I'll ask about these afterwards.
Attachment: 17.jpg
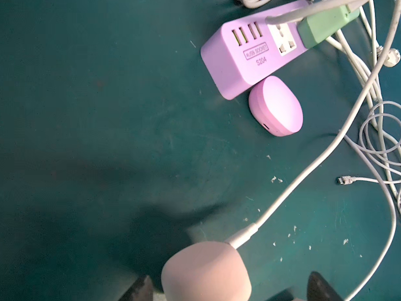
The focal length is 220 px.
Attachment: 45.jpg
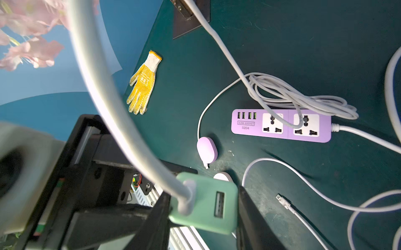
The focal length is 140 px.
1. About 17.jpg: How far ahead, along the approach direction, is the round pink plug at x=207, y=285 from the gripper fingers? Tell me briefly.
Close to 8 mm.
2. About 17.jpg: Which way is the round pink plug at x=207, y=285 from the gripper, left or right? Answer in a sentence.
Pretty sure it's left.
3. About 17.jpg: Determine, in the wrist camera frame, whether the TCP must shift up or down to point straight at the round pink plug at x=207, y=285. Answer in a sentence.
Shift down.
